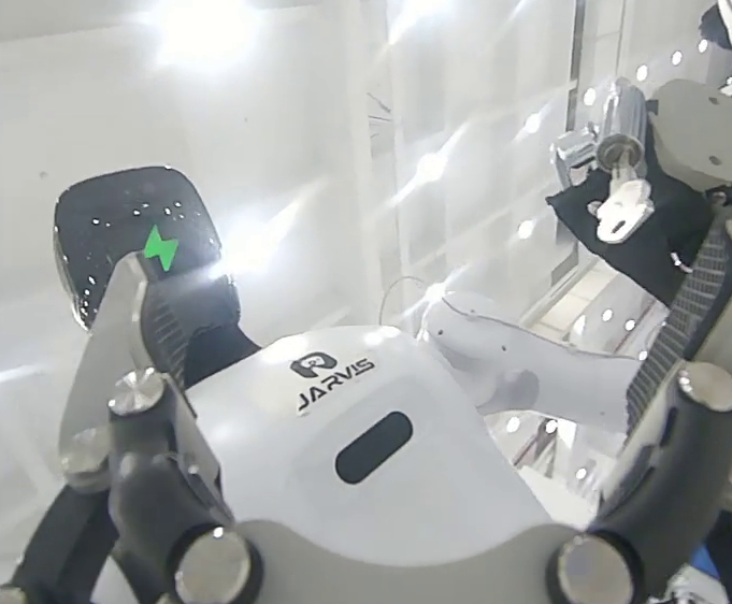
depth from camera for the spot at (300,41)
In centimetres, please.
Answer:
389 cm
depth from camera for the lock at pixel (621,115)
In centimetres, please.
Answer:
21 cm
depth from camera for the spot at (376,345)
In centimetres, please.
Answer:
44 cm
depth from camera for the spot at (25,255)
In centimetres, please.
Answer:
352 cm
